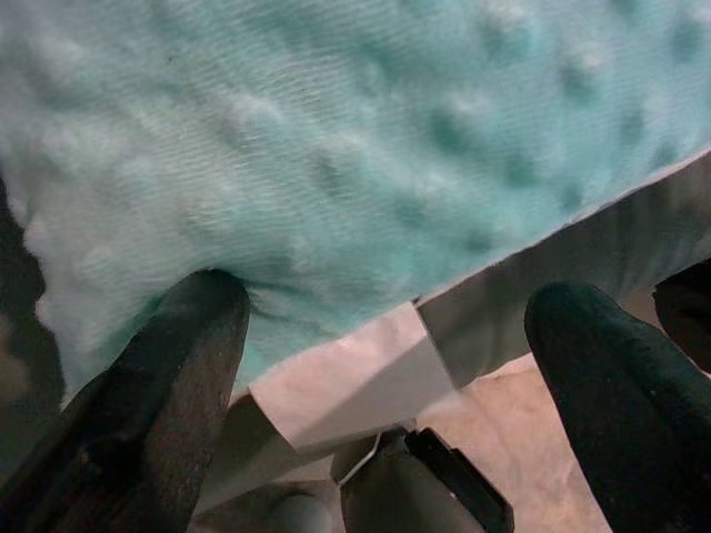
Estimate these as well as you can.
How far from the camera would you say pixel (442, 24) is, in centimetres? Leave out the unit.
7.2
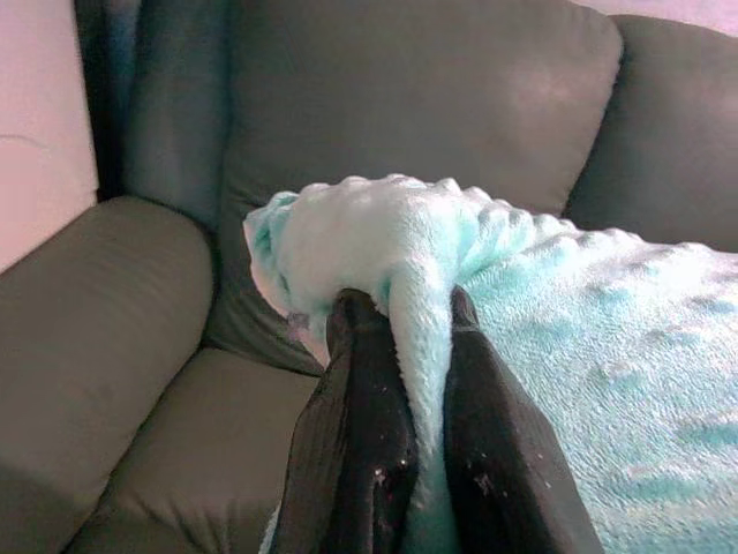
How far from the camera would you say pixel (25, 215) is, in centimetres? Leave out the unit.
51.7
